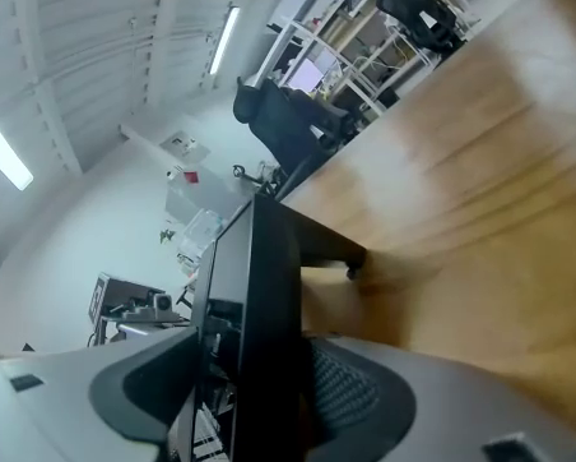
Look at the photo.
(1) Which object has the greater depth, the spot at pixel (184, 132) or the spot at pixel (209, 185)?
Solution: The spot at pixel (184, 132)
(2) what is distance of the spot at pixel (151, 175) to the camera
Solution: 7.1 feet
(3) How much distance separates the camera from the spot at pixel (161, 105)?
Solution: 7.9 feet
